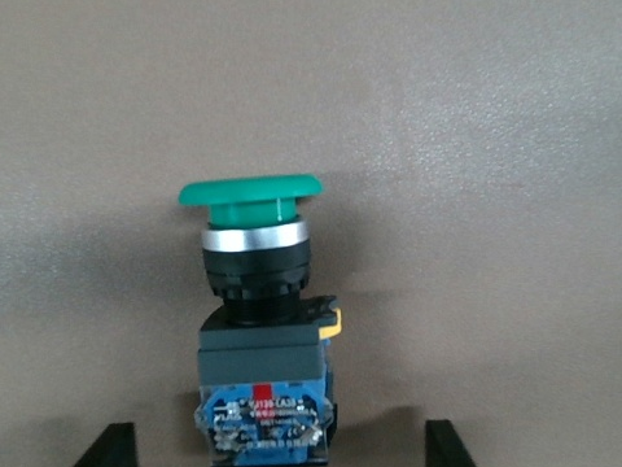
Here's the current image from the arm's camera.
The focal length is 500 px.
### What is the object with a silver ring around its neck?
It is a push-button switch.

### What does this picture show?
A push-button switch with a green mushroom-shaped cap and a blue and black body lies on a plain greyish-brown surface, with two dark gripper tips at the bottom edge.

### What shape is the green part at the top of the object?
It is shaped like a mushroom cap, wide and flat on top with a narrower stem.

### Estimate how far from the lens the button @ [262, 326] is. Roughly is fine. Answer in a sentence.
The distance from the camera to the button @ [262, 326] is 13 cm.

